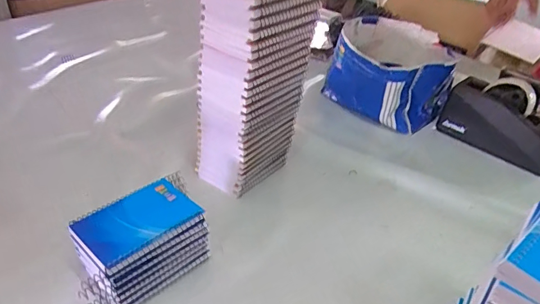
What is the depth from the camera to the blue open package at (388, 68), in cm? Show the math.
Opposite edges: (334, 47), (447, 99)
Real span across the view ≈ 24.7 cm
Span in the image = √((447 - 334)² + (99 - 47)²) = 124 px
Focal length ≈ 410 px
Distance from the camera = focal length · real span / span in the image = 410 · 24.7 / 124 = 81.7 cm
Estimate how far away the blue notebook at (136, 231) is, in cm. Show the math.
Opposite edges: (85, 253), (184, 193)
Real span across the view ≈ 12.9 cm
Span in the image = √((184 - 85)² + (253 - 193)²) = 116 px
Distance from the camera = focal length · real span / span in the image = 410 · 12.9 / 116 = 45.6 cm
